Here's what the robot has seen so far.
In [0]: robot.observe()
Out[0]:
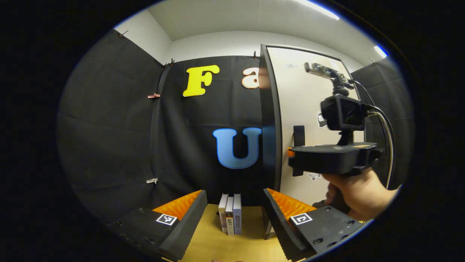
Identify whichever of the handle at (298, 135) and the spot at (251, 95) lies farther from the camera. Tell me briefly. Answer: The spot at (251, 95) is the farther one.
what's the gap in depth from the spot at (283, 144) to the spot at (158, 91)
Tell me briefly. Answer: The spot at (158, 91) sits 53.4 centimetres further back.
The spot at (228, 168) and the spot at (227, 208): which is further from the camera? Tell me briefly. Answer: My answer is the spot at (228, 168).
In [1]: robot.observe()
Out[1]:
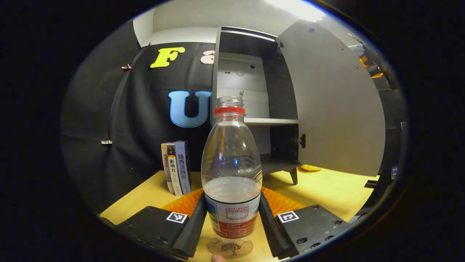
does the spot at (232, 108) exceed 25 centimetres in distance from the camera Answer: no
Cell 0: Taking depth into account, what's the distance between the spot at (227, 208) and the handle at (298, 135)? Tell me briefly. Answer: Straight line: 42.3 centimetres.
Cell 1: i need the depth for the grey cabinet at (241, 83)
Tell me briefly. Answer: It's about 68.2 centimetres away.
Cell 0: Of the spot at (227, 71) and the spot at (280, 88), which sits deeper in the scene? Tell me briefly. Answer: the spot at (227, 71)
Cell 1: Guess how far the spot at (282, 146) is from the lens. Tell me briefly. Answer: I'd estimate 55.6 centimetres.
